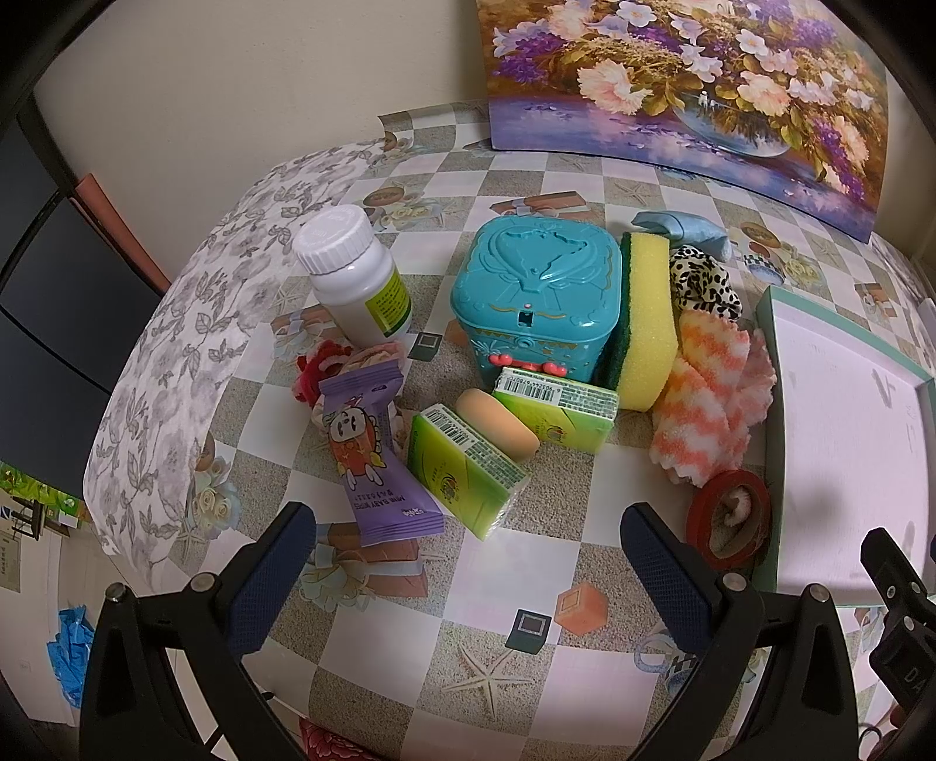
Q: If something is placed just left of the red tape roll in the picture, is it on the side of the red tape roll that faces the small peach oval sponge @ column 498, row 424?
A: yes
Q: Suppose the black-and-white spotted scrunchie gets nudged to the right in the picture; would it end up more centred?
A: no
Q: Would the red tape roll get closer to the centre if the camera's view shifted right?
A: yes
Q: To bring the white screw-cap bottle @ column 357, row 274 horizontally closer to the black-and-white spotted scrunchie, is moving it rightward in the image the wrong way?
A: no
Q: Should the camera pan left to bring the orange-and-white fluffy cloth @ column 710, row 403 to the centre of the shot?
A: no
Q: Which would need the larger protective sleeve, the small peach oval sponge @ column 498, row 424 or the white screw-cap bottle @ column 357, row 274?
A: the white screw-cap bottle
